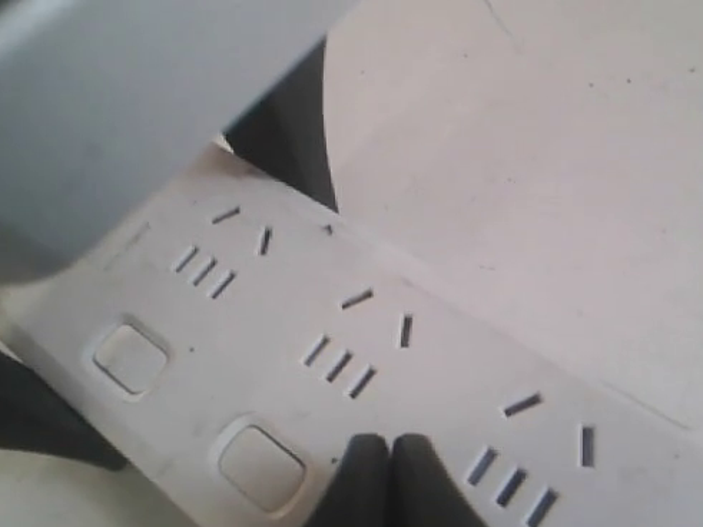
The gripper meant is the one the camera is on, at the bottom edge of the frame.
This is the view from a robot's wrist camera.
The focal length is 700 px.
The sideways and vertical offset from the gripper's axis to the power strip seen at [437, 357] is 11 mm right and 21 mm up.
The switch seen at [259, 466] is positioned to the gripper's left.
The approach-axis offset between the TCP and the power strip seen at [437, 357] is 13 mm.
